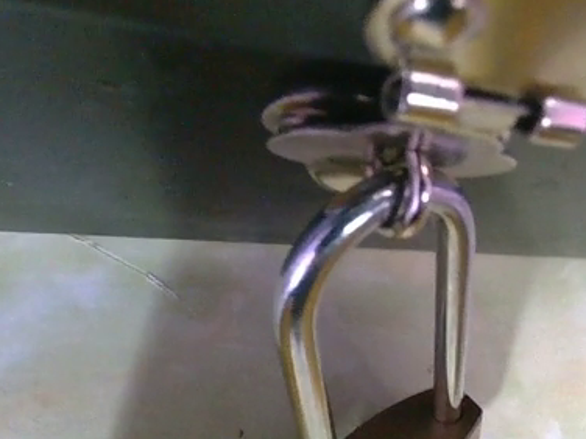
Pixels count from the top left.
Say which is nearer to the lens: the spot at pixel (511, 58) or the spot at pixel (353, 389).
spot at pixel (511, 58)
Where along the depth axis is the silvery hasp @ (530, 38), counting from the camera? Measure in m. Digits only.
0.037
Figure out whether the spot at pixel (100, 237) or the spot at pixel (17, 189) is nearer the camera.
spot at pixel (17, 189)
